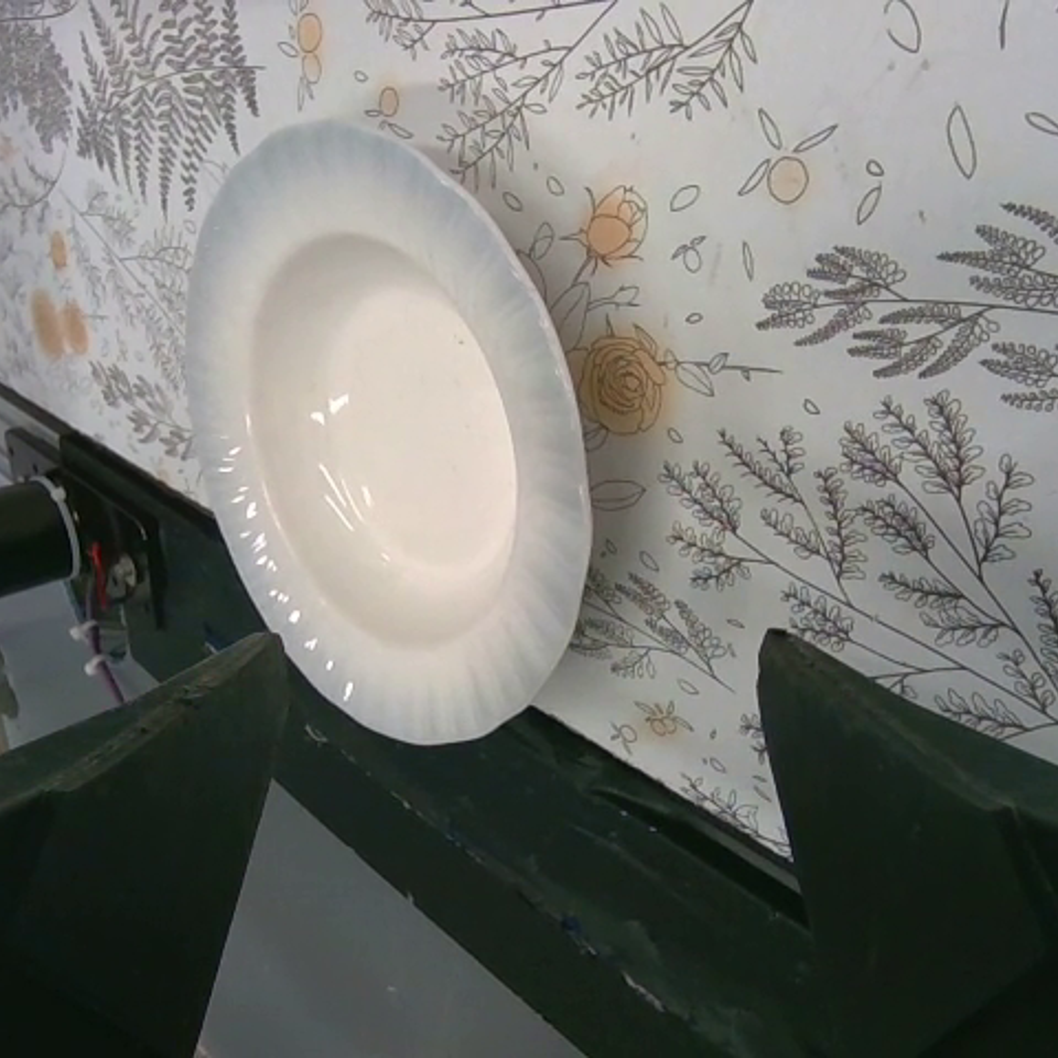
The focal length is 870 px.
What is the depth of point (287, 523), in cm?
30.6
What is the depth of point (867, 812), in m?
0.10
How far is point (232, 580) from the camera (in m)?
0.41
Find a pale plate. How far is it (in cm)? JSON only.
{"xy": [380, 386], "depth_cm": 28.1}
